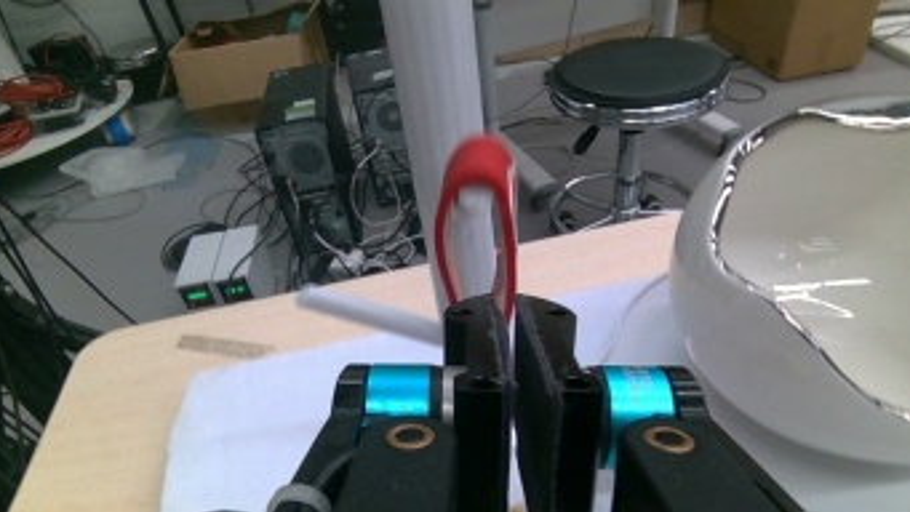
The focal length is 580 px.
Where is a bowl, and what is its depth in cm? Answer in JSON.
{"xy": [841, 252], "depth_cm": 24.7}
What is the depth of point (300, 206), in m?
1.435
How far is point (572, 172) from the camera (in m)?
1.688
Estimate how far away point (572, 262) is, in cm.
37.1
